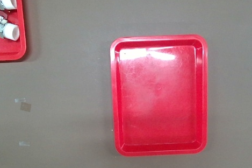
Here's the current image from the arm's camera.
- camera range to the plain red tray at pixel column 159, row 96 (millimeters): 606
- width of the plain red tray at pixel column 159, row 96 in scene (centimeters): 26.7
